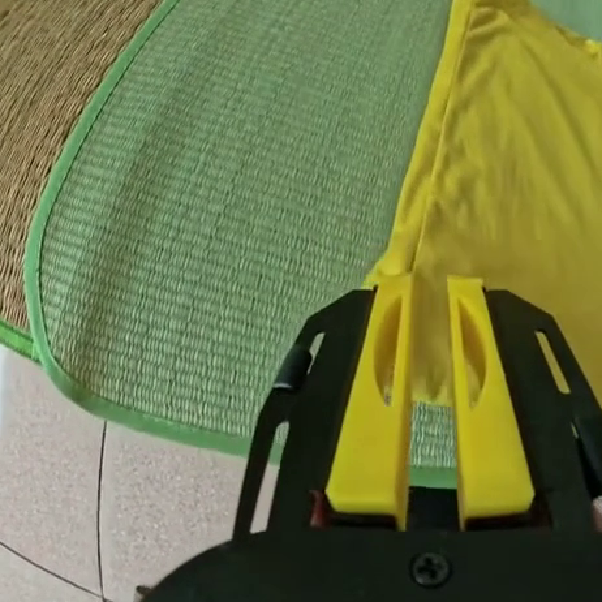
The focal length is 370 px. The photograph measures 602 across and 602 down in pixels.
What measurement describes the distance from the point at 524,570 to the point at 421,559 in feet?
0.053

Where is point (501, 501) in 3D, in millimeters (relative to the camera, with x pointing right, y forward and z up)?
(34, 55, -38)

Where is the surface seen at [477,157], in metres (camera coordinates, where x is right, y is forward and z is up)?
(0.085, 0.161, 0.074)

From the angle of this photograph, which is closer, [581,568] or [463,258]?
[581,568]

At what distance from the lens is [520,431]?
6.4 cm

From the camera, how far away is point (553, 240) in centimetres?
16.2

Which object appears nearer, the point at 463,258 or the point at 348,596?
the point at 348,596

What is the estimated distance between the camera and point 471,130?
16.3cm

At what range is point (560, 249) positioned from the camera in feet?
0.533

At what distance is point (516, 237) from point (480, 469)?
14.0 centimetres

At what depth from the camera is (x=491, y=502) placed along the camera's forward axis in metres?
0.055

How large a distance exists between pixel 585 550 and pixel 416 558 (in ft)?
0.089

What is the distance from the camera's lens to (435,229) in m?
0.158

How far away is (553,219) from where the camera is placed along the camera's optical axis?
0.163 meters

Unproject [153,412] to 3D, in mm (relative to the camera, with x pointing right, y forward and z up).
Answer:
(-67, 157, -47)

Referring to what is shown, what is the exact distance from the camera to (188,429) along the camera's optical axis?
0.158m

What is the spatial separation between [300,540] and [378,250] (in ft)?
0.438

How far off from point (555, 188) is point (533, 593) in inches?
7.80

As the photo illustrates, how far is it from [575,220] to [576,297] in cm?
4.6

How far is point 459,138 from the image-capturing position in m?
0.162
